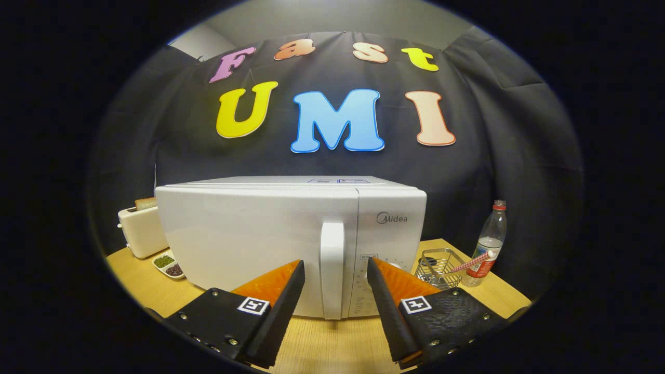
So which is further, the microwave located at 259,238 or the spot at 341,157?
The spot at 341,157.
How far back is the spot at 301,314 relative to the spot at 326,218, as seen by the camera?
1.2 in.
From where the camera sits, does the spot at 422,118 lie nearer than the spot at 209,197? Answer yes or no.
No.
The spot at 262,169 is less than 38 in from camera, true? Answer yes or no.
Yes.
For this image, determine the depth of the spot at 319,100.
22.2 in.
